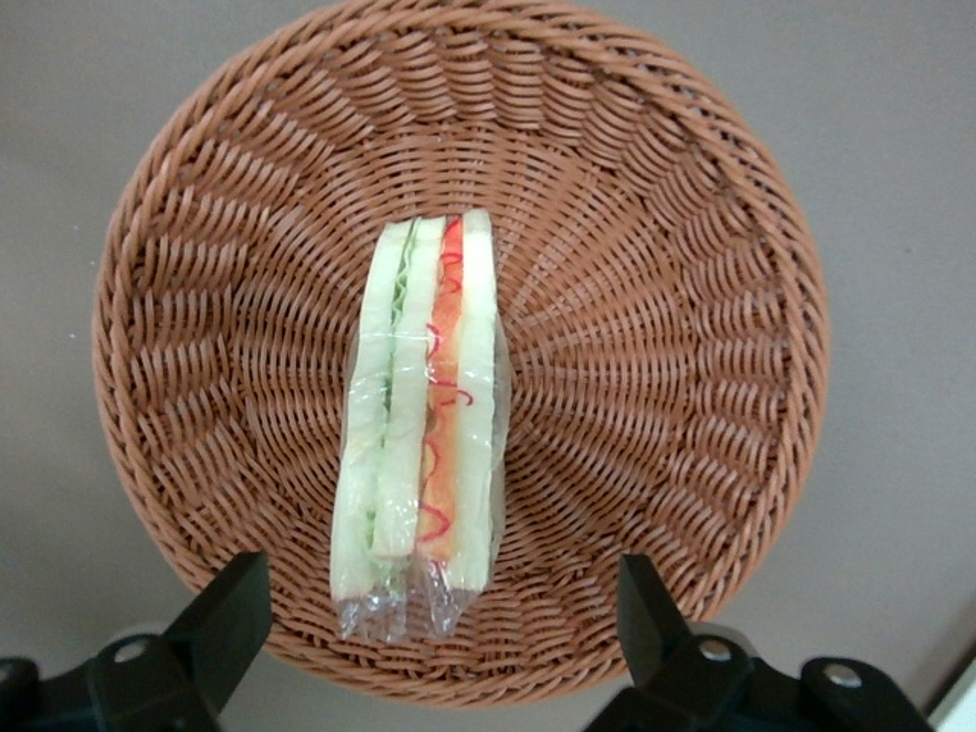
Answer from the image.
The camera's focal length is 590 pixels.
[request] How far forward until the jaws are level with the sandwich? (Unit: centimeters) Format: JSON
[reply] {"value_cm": 3.0}
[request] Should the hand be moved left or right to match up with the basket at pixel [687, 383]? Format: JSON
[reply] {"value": "right"}
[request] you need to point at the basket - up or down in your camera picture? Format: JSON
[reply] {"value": "up"}
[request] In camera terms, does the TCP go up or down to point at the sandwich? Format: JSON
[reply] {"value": "up"}
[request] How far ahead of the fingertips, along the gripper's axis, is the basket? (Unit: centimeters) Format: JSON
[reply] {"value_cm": 11.9}
